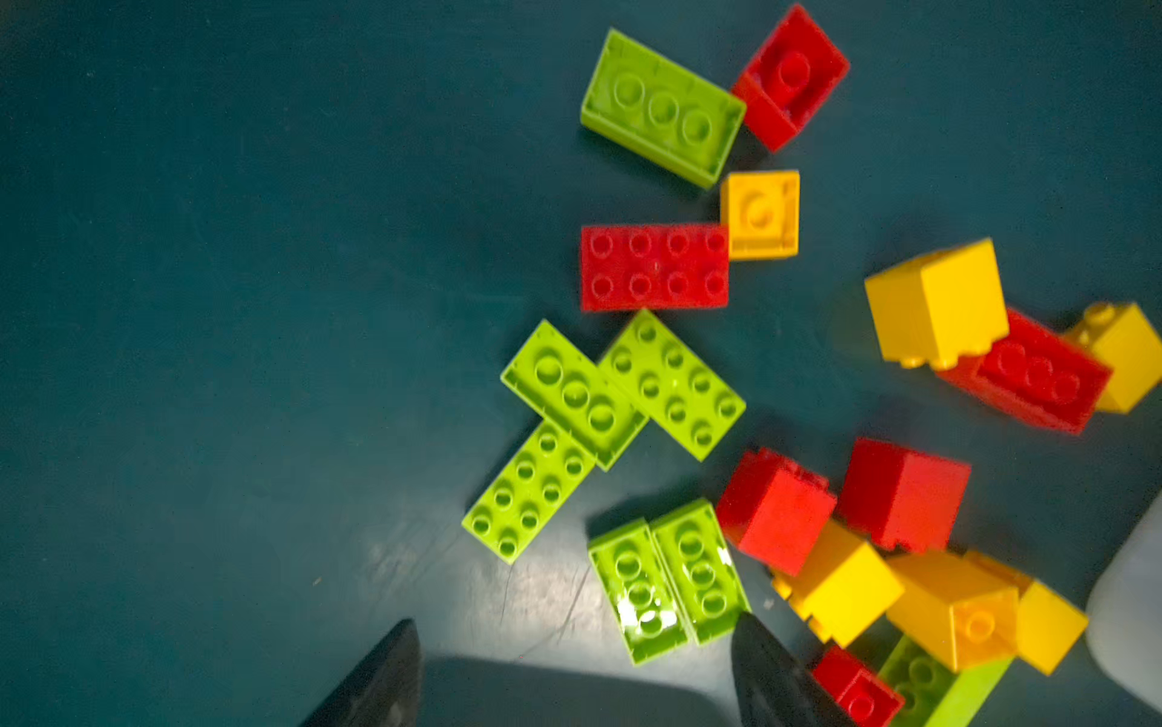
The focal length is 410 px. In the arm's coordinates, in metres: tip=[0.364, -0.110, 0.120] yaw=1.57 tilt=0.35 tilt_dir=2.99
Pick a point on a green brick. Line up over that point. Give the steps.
Green brick: at (663, 112)
Going straight down, the gripper lands at: (557, 484)
Gap right in the image: about 0.047 m
Gap up in the image: about 0.156 m
Image right, in the arm's axes = (cos(yaw), sin(yaw)) = (cos(1.57), sin(1.57)) = (0.001, 1.000)
Image up, in the arm's axes = (-sin(yaw), cos(yaw)) = (-1.000, 0.001)
Move = gap right * image right + gap up * image up = 0.047 * (0.001, 1.000) + 0.156 * (-1.000, 0.001) = (-0.156, 0.047) m
New position = tip + move = (0.364, -0.110) + (-0.156, 0.047) = (0.208, -0.063) m
Distance to move = sqrt((-0.156)^2 + 0.047^2) = 0.163 m
Lined up before moving (within 0.02 m)? 0.163 >= 0.02, so no
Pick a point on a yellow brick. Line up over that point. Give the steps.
Yellow brick: at (938, 301)
Going straight down, the gripper lands at: (557, 484)
Gap right in the image: about 0.161 m
Gap up in the image: about 0.079 m
Image right, in the arm's axes = (cos(yaw), sin(yaw)) = (cos(1.57), sin(1.57)) = (0.001, 1.000)
Image up, in the arm's axes = (-sin(yaw), cos(yaw)) = (-1.000, 0.001)
Move = gap right * image right + gap up * image up = 0.161 * (0.001, 1.000) + 0.079 * (-1.000, 0.001) = (-0.079, 0.161) m
New position = tip + move = (0.364, -0.110) + (-0.079, 0.161) = (0.285, 0.051) m
Distance to move = sqrt((-0.079)^2 + 0.161^2) = 0.179 m
Lined up before moving (within 0.02 m)? 0.179 >= 0.02, so no
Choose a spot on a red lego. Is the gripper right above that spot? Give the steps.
Red lego: at (793, 74)
Going straight down, the gripper lands at: (557, 484)
Gap right in the image: about 0.098 m
Gap up in the image: about 0.166 m
Image right, in the arm's axes = (cos(yaw), sin(yaw)) = (cos(1.57), sin(1.57)) = (0.001, 1.000)
Image up, in the arm's axes = (-sin(yaw), cos(yaw)) = (-1.000, 0.001)
Move = gap right * image right + gap up * image up = 0.098 * (0.001, 1.000) + 0.166 * (-1.000, 0.001) = (-0.166, 0.098) m
New position = tip + move = (0.364, -0.110) + (-0.166, 0.098) = (0.198, -0.012) m
Distance to move = sqrt((-0.166)^2 + 0.098^2) = 0.193 m
Lined up (within 0.02 m)? 0.193 >= 0.02, so no
